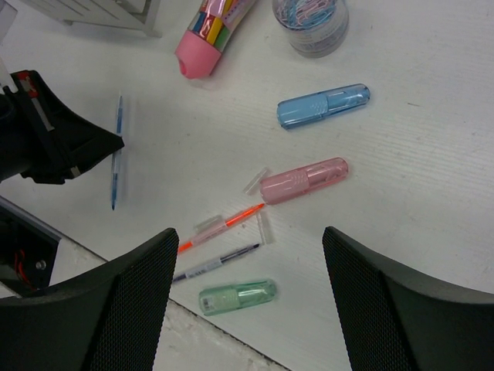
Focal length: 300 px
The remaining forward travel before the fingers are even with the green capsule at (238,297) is 32 millimetres.
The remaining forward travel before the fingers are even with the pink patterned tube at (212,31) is 230 millimetres.
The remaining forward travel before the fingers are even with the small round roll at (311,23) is 182 millimetres.
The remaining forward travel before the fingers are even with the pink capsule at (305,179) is 106 millimetres.
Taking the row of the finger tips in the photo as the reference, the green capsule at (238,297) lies below it.
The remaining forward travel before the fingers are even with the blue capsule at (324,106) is 154 millimetres.
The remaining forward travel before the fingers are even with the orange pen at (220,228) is 92 millimetres.
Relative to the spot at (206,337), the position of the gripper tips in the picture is higher.
